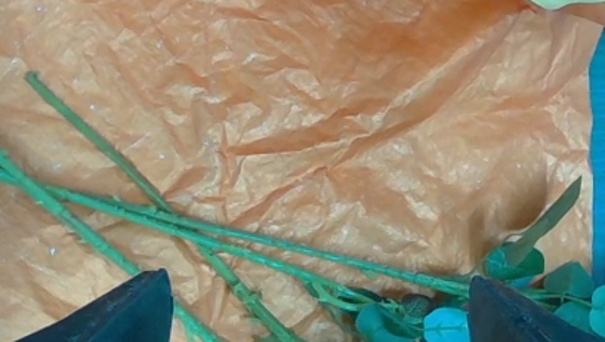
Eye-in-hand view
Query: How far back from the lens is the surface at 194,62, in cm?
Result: The surface at 194,62 sits about 33.9 cm away.
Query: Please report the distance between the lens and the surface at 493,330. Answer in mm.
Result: Around 123 mm.
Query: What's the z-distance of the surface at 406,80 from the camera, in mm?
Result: It's about 361 mm away.
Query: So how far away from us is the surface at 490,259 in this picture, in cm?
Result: Estimated at 37.9 cm.
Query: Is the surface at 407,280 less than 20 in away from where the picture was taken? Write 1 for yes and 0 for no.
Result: 1
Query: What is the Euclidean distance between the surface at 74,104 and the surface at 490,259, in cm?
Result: It's about 24.8 cm.
